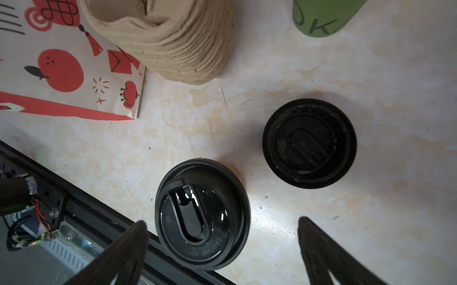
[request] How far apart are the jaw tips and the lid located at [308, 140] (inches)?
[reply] 6 inches.
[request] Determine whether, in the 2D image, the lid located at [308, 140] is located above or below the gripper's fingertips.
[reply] Above.
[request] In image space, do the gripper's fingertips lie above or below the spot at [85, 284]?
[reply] Above.
